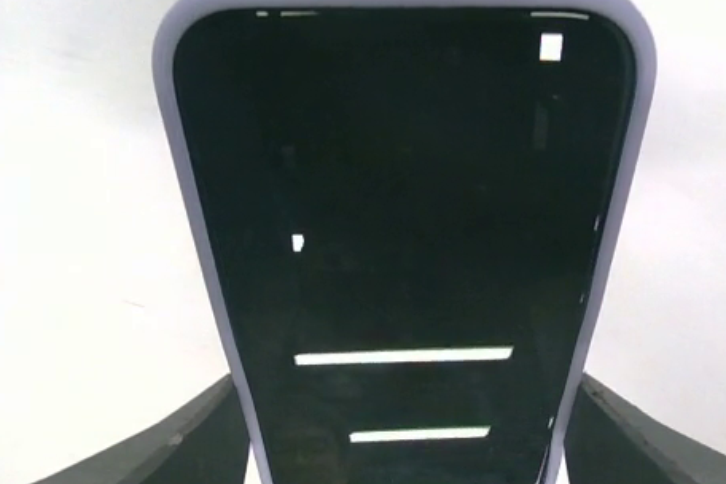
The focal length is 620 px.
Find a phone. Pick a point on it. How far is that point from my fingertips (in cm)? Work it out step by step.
Where the fingertips would meet: pixel (408, 386), depth ≈ 14.9 cm
Phone: pixel (406, 144), depth ≈ 10.3 cm
Forward = object depth - fingertip depth = 10.3 - 14.9 = -4.6 cm
Right of the fingertips ≈ 0.0 cm
Down from the fingertips ≈ -4.5 cm
Distance = √(forward² + right² + down²) = √((-4.6)² + 0.0² + (-4.5)²) = 6.4 cm
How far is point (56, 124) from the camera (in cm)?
20.5
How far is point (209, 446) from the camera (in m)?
0.113
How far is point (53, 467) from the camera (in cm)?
29.5
